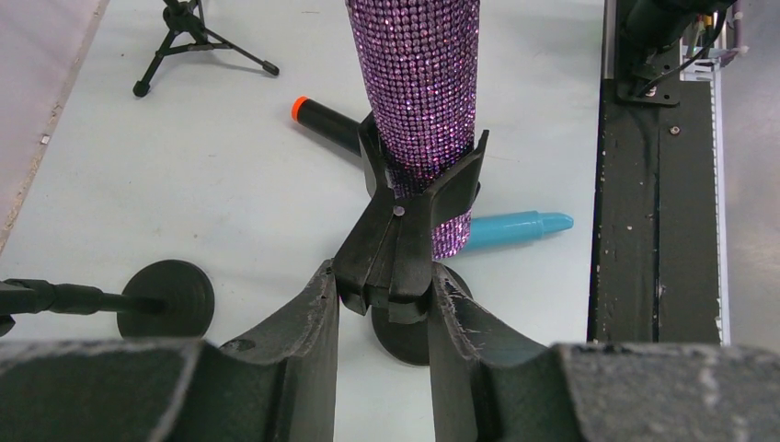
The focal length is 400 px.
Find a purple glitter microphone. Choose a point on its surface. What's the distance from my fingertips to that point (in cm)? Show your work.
Where the fingertips would meet: at (388, 272), depth ≈ 14.9 cm
Purple glitter microphone: at (415, 34), depth ≈ 11.2 cm
Ahead = object depth - fingertip depth = 11.2 - 14.9 = -3.7 cm
Right of the fingertips ≈ 0.8 cm
Down from the fingertips ≈ -7.2 cm
Straight-line distance = √(ahead² + right² + down²) = √((-3.7)² + 0.8² + (-7.2)²) = 8.1 cm
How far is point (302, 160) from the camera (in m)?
0.490
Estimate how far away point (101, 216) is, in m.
0.496
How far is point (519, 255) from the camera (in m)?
0.435
